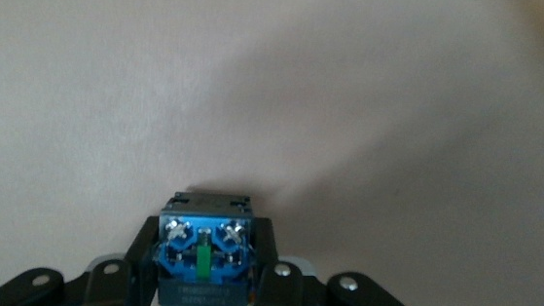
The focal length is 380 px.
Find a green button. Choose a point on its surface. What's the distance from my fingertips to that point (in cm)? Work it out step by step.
Where the fingertips would meet: pixel (210, 239), depth ~ 16.4 cm
Green button: pixel (205, 256), depth ~ 13.6 cm
Ahead = object depth - fingertip depth = 13.6 - 16.4 = -2.8 cm
Right of the fingertips ~ 0.0 cm
Down from the fingertips ~ -0.4 cm
Distance = sqrt(ahead**2 + right**2 + down**2) = sqrt((-2.8)**2 + 0.0**2 + (-0.4)**2) = 2.8 cm
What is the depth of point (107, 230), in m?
0.175
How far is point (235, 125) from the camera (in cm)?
16.7
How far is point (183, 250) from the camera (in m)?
0.139
